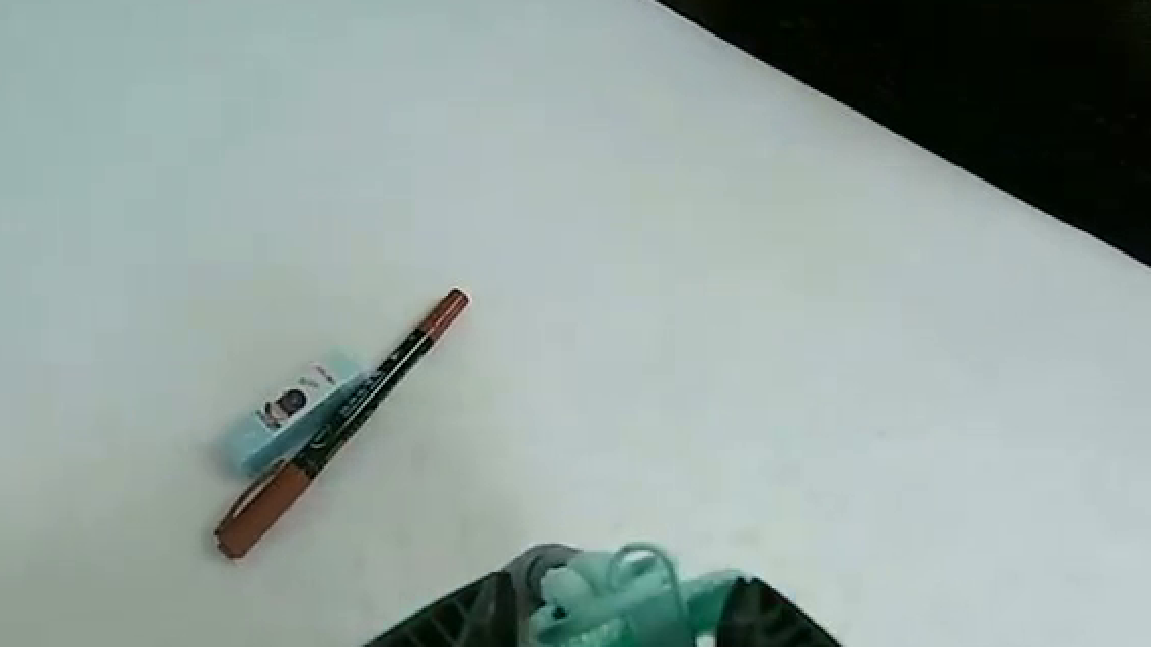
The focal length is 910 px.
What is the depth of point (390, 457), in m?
0.37
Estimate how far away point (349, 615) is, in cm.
34.1
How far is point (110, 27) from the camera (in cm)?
45.3
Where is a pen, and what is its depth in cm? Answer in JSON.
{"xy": [268, 497], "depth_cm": 34.7}
